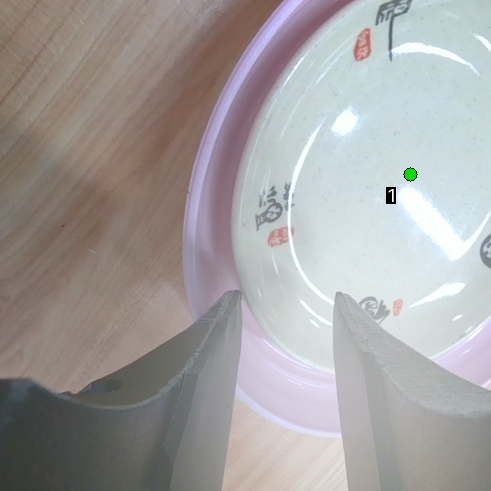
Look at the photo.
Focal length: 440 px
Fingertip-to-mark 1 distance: 72 millimetres.
